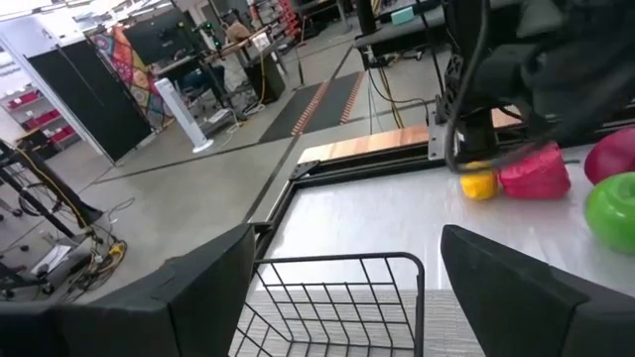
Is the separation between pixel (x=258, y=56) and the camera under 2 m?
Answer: no
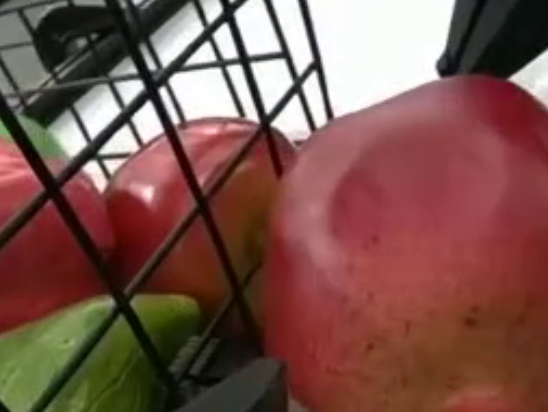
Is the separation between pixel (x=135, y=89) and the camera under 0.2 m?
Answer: no
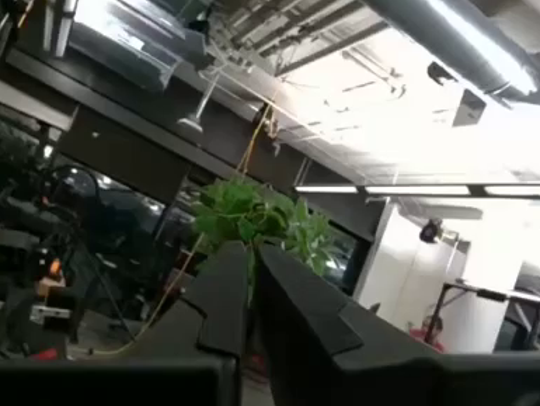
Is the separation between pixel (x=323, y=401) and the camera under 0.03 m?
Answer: no
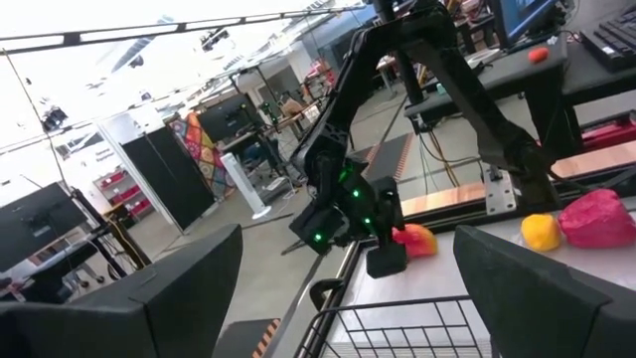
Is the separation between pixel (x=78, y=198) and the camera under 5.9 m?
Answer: yes
